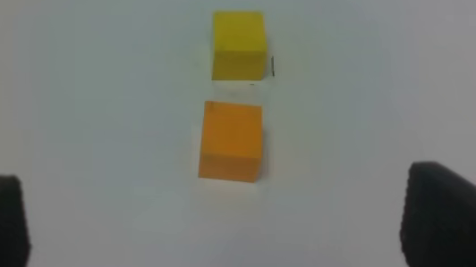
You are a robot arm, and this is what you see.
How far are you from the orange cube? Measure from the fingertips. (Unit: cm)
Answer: 23.8 cm
